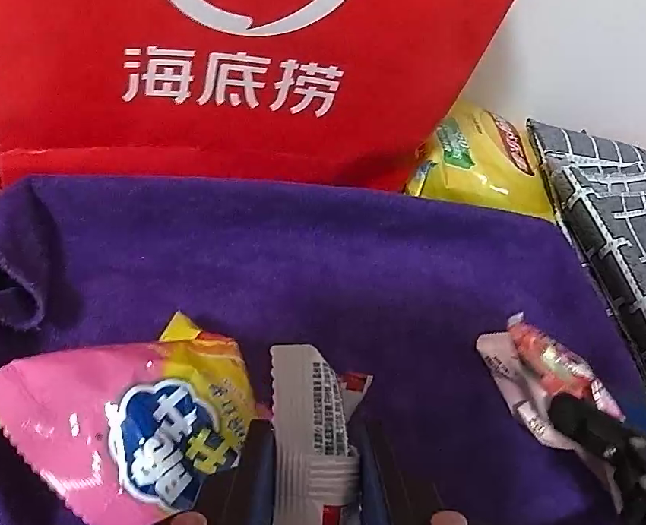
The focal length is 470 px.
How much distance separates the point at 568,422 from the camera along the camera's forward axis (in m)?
0.168

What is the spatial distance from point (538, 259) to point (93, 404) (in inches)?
10.80

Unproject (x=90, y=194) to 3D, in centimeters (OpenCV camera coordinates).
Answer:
(-11.0, -3.5, 20.2)

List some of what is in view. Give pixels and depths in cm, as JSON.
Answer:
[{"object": "white snack packet", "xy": [311, 434], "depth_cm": 11.2}, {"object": "purple towel", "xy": [285, 260], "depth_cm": 24.4}]

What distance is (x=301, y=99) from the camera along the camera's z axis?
20.5 cm

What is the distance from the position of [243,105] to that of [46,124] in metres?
0.092

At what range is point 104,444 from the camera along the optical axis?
0.109 metres

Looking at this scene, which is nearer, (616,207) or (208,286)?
(208,286)

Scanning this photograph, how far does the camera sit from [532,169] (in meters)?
0.333

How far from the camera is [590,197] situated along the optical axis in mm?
284

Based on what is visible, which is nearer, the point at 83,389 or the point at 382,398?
the point at 83,389

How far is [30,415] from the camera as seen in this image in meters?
0.108

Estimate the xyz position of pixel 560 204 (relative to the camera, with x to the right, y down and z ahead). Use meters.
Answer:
(0.180, -0.048, 0.323)

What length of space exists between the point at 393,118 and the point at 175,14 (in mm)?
115

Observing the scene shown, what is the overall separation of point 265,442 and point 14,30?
0.180m

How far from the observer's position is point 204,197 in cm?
22.3

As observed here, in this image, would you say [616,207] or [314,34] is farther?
[616,207]

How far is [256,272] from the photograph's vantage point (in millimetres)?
235
